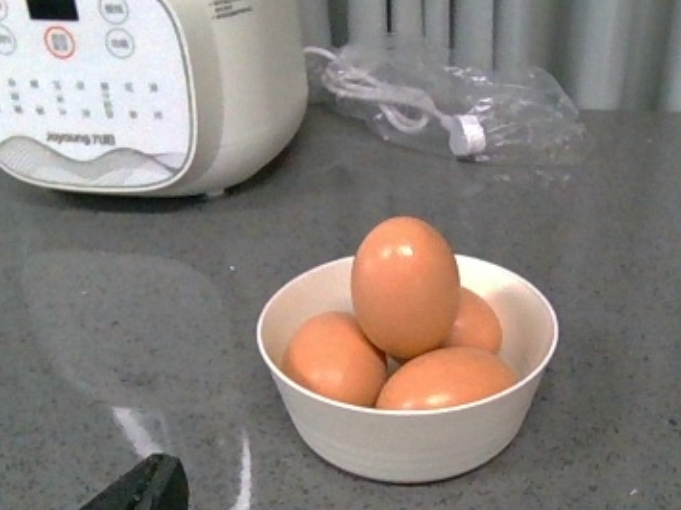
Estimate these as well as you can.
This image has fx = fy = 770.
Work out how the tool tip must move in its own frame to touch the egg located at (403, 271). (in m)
Left 0.014 m; down 0.061 m; forward 0.174 m.
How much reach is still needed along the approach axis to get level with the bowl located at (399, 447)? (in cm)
13.2 cm.
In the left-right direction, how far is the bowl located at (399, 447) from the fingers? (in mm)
Left 15 mm.
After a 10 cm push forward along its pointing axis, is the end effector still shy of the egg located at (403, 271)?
Yes.
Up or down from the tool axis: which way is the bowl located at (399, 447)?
Down.
